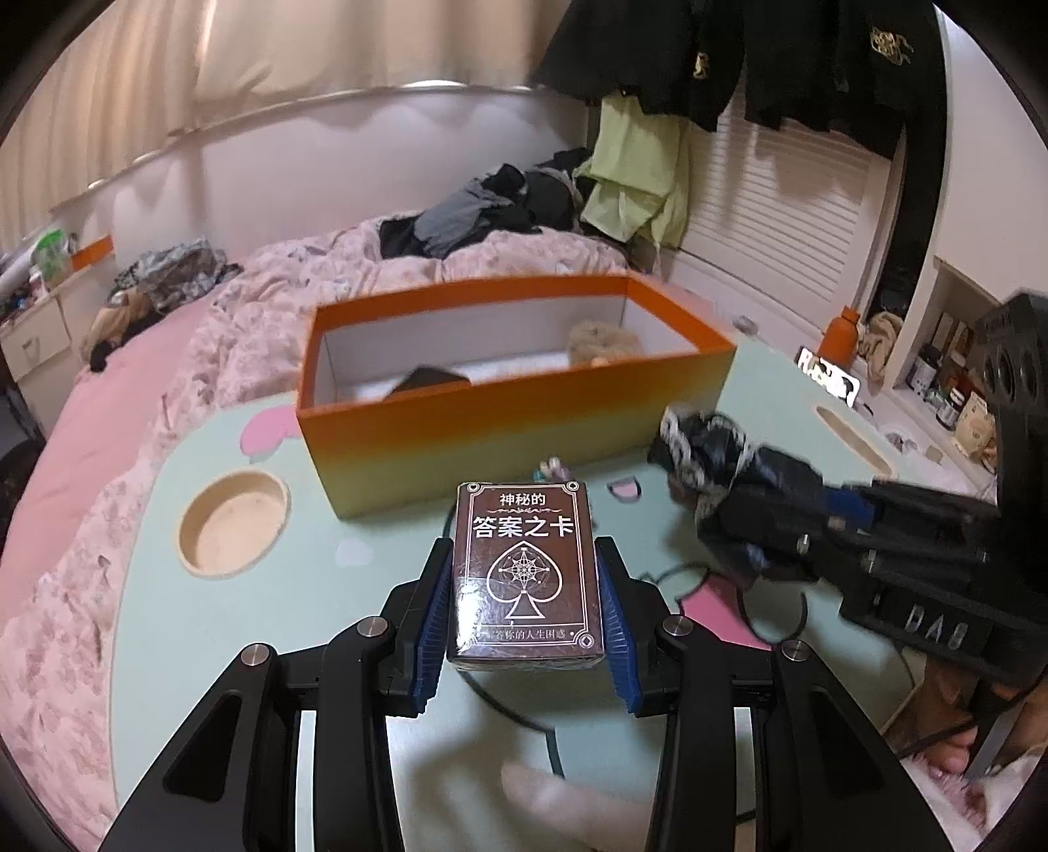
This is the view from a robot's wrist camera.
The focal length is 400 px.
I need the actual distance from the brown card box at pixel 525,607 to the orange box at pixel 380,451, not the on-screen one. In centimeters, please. 10 centimetres
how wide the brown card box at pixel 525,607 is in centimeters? 4 centimetres
